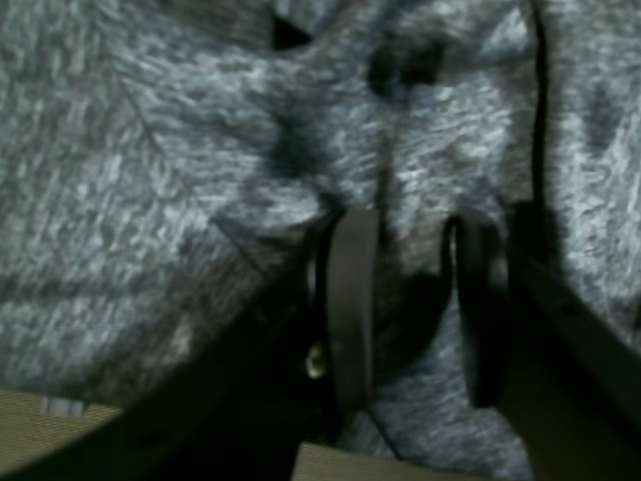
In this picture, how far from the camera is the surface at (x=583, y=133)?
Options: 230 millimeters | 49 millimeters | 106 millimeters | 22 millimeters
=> 106 millimeters
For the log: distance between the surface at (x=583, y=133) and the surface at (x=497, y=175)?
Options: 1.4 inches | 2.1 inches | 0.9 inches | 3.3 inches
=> 0.9 inches
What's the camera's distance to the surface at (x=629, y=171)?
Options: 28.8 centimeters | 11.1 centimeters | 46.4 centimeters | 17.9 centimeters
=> 11.1 centimeters
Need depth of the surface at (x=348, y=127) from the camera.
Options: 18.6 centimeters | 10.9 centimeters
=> 10.9 centimeters
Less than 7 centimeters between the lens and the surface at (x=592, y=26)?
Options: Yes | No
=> No
